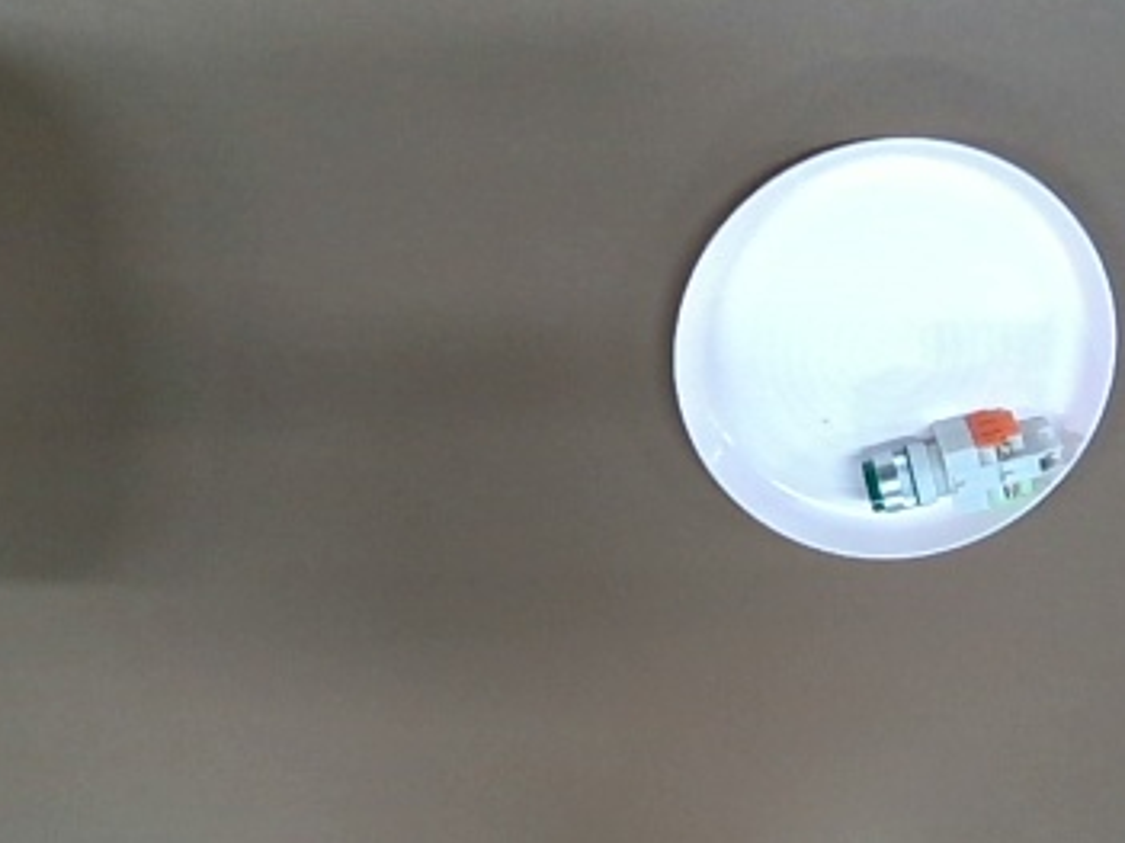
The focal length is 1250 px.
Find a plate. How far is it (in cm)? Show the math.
Location: (905, 286)
Edges: (674, 347), (1113, 347)
Apparent span = 1113 - 674 = 439 px
Actual span: about 18.6 cm
Distance from the camera = focal length * actual span / apparent span = 1250 * 18.6 / 439 = 53.0 cm
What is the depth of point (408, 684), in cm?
62.3
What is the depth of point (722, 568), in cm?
58.6
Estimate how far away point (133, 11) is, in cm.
49.6
